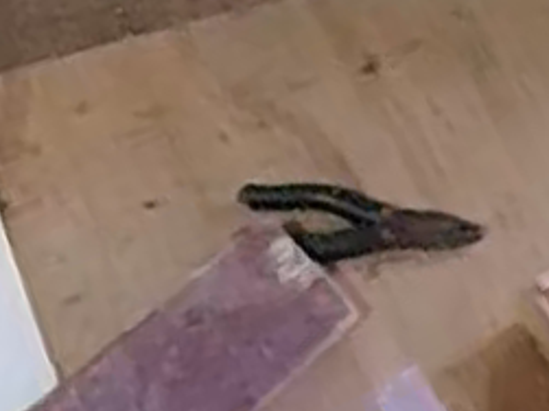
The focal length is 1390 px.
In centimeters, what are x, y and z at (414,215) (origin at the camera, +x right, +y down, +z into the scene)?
(8.6, 0.6, 85.3)

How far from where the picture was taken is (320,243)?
849mm

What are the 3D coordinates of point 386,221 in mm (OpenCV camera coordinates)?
(69, 10, 852)

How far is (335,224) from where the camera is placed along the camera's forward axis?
85.6 centimetres

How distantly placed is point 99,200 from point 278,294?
14.9 centimetres

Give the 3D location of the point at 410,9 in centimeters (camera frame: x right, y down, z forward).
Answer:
(9.2, -13.3, 93.4)

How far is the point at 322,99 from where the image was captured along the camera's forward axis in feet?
2.997

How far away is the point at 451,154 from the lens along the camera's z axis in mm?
899

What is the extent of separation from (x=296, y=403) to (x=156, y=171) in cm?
19.3

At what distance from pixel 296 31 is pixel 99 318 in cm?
23.7

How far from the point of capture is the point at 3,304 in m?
0.850

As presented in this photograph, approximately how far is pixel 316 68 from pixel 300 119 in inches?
1.48

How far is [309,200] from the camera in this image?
0.868 metres

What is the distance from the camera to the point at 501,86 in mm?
913

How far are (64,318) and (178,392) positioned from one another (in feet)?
0.330

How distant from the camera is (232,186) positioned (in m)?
0.903

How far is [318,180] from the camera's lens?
35.37 inches

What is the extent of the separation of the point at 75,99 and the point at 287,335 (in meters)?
0.230
